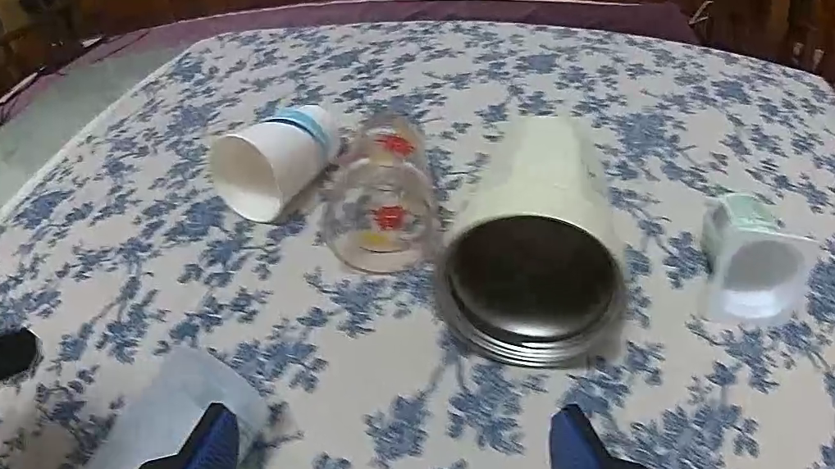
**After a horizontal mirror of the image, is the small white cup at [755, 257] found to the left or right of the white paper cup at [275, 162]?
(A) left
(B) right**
A

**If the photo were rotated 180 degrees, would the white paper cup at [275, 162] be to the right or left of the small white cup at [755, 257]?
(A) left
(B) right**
B

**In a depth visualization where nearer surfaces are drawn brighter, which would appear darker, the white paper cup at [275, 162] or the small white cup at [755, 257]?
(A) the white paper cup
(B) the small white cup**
A

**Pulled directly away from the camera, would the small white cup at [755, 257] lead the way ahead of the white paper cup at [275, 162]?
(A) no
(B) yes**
A

